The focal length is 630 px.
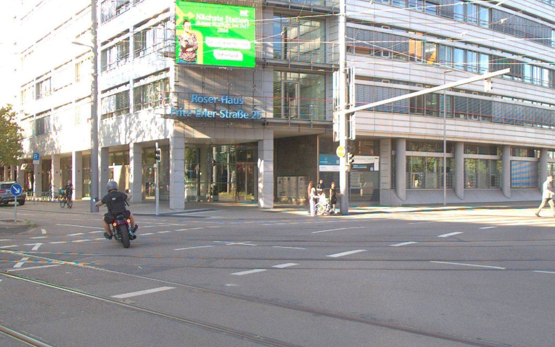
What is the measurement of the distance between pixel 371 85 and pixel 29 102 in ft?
127

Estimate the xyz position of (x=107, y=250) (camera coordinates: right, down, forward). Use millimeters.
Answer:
(-3756, 1618, 13905)

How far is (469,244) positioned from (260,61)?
943 inches

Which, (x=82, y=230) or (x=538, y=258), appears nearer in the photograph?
(x=538, y=258)

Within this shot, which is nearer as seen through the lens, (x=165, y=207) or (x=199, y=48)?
(x=199, y=48)

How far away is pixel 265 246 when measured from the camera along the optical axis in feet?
47.2

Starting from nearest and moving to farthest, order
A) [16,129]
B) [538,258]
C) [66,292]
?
[66,292] → [538,258] → [16,129]

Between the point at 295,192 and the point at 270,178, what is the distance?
490cm

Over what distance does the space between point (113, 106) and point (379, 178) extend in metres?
18.8

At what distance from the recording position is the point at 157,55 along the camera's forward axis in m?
37.4

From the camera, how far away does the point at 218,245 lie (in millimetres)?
14490

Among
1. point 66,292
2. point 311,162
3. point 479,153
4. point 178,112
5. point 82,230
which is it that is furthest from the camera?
point 479,153

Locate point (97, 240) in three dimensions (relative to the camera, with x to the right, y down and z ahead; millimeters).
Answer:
(-4632, 1637, 16163)

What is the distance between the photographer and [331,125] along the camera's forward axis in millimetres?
38863

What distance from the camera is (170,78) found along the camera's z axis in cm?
3574

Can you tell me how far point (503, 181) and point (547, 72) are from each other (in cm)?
1061

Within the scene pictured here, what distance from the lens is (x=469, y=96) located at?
4474 centimetres

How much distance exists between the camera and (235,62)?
35.2 metres

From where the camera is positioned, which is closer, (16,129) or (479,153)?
(479,153)

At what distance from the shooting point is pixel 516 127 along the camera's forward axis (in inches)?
1839

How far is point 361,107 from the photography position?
1355 inches

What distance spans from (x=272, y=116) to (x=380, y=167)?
9.15 m

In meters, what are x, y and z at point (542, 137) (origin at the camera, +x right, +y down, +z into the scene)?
(21.50, -2.79, 50.90)
